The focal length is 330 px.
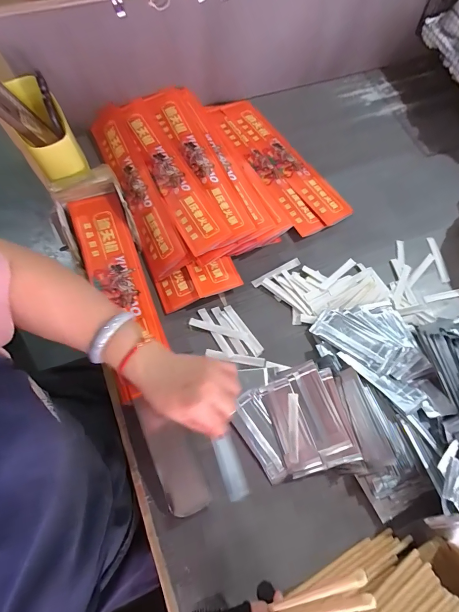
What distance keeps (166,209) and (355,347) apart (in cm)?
37.5

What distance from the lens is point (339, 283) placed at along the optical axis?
0.549 meters

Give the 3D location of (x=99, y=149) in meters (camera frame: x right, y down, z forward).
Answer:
(-0.242, -0.294, 0.653)

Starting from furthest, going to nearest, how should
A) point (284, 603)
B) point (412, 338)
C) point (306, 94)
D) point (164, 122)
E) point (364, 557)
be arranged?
1. point (306, 94)
2. point (164, 122)
3. point (412, 338)
4. point (364, 557)
5. point (284, 603)

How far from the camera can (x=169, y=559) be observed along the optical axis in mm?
415

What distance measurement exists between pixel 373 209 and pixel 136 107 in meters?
0.493

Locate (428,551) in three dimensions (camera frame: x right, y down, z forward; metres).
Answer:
(0.250, 0.309, 0.394)

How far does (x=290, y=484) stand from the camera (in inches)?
17.60

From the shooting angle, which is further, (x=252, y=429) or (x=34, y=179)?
(x=34, y=179)

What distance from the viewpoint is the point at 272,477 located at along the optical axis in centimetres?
44.8

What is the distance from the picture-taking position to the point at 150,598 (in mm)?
576

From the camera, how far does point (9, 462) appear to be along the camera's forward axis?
24.1cm

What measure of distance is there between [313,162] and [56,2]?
0.477 meters

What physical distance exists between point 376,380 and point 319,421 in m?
0.098

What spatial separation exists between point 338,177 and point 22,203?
1290 millimetres

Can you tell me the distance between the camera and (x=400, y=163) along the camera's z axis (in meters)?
0.674

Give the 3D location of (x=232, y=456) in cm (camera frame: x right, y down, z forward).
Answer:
(0.4, 18.5, 40.4)

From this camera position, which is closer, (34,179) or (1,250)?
(1,250)

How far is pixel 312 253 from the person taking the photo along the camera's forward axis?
0.582m

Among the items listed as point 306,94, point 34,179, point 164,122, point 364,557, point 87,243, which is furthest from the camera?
point 34,179

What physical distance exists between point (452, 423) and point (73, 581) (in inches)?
17.33

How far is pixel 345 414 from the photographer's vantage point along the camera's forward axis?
17.28 inches

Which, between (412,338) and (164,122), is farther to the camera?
(164,122)
